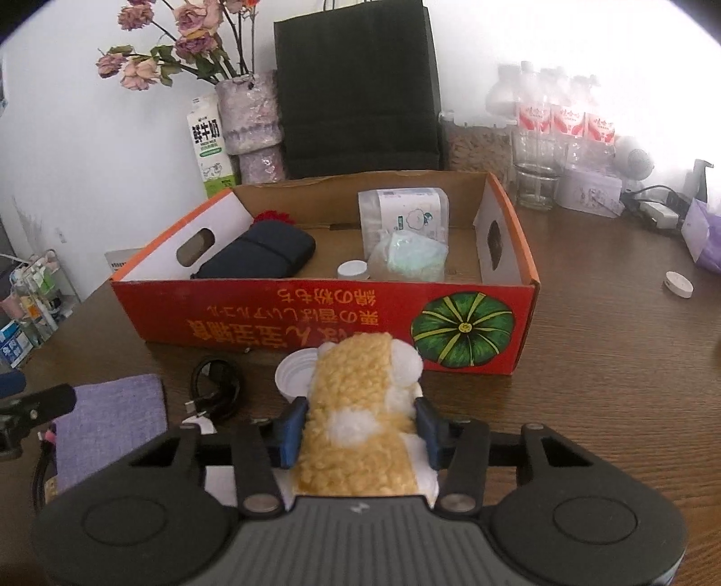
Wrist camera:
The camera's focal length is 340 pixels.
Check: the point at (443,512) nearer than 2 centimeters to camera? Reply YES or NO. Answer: NO
